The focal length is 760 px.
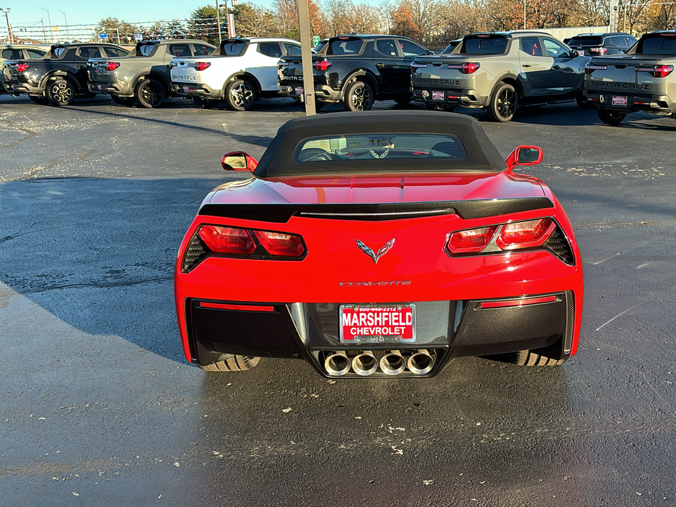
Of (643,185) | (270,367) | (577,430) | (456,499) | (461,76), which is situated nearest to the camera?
(456,499)

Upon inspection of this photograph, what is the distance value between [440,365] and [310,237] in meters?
0.79

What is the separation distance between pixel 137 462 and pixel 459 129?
2542 mm

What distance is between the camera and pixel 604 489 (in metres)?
2.78

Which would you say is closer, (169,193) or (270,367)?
(270,367)

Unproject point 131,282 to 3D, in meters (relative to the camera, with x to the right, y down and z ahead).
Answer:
(-1.53, 0.22, 5.73)

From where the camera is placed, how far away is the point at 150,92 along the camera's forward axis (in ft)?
71.8

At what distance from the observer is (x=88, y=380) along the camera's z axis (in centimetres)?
402

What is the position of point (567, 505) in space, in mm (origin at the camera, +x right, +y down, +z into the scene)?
(826, 905, 2691)

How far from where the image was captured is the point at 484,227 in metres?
3.23

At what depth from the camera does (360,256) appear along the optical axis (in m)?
3.15

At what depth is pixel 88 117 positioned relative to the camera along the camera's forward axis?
1961cm

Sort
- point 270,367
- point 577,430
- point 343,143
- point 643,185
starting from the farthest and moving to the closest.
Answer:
point 643,185, point 343,143, point 270,367, point 577,430

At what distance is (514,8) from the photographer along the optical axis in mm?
68124

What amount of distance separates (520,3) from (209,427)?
7123 centimetres

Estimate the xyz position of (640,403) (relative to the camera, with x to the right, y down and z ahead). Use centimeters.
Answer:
(142, 70, 349)

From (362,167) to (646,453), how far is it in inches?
75.9

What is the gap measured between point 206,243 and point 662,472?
2.13m

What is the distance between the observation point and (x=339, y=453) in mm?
3152

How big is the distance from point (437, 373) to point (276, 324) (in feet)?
2.40

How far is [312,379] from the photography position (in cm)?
395

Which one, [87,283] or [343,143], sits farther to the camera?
[87,283]

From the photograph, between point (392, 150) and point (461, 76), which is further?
point (461, 76)
